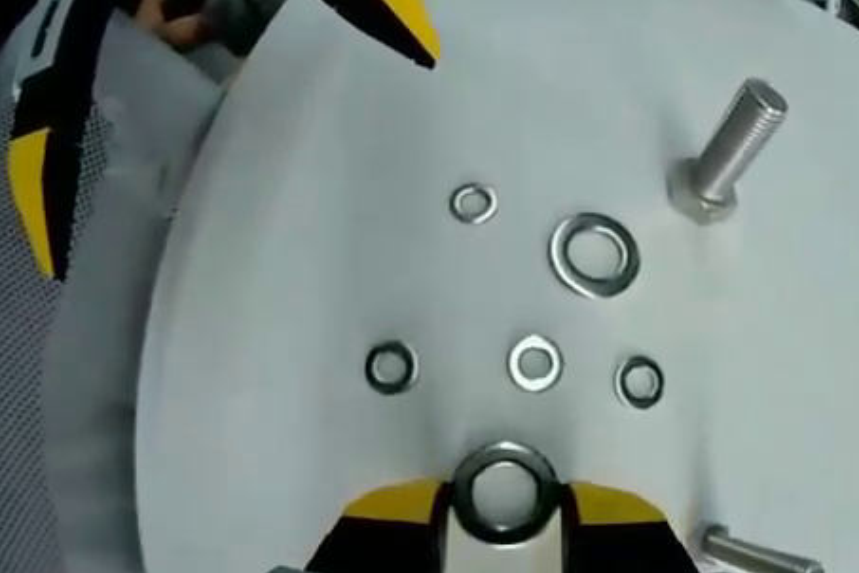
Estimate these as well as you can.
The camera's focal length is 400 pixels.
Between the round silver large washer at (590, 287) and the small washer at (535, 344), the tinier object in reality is the small washer.
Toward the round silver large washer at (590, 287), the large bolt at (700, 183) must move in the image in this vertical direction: down.
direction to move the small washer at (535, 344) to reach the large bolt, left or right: right
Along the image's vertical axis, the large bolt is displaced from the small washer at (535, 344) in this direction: up.
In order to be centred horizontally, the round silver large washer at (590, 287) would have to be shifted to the left.
